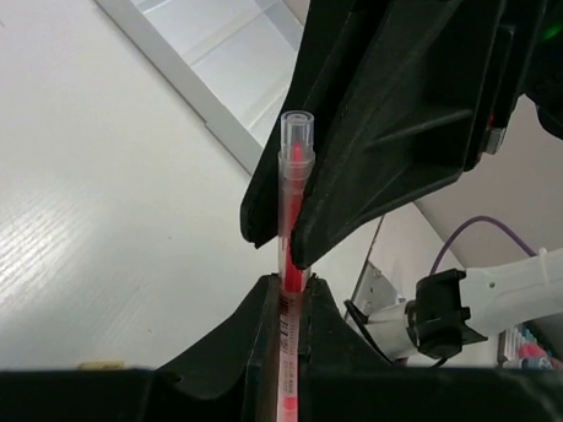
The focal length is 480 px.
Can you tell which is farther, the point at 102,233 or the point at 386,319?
the point at 386,319

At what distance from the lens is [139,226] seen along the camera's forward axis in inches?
18.39

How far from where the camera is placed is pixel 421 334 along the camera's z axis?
52.6 cm

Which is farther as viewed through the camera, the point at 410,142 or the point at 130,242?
the point at 130,242

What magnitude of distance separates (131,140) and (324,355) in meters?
0.455

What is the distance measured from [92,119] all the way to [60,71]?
0.173 ft

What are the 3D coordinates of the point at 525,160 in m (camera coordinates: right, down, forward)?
(0.381, -0.079, 0.727)

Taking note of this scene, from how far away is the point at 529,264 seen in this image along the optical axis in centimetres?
46.5

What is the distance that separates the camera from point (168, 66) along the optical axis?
550 millimetres

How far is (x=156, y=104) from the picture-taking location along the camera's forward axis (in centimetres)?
53.8

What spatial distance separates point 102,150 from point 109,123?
1.31 inches

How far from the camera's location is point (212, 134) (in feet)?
1.900

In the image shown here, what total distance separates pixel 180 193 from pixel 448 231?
1.761ft

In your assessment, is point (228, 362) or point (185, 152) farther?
point (185, 152)

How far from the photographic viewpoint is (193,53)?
605mm

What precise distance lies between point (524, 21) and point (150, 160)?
1.359 ft

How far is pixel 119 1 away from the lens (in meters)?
0.525

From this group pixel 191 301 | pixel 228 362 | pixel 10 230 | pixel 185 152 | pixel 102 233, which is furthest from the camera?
pixel 185 152

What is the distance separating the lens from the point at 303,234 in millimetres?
122

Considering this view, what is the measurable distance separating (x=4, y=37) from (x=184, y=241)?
243mm

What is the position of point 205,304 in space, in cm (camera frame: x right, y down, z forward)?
(-7.5, 9.4, 48.2)

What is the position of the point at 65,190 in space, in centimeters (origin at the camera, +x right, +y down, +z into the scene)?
(-18.8, -1.7, 43.2)

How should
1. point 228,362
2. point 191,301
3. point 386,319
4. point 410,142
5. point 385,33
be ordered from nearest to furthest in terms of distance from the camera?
point 228,362
point 385,33
point 410,142
point 191,301
point 386,319
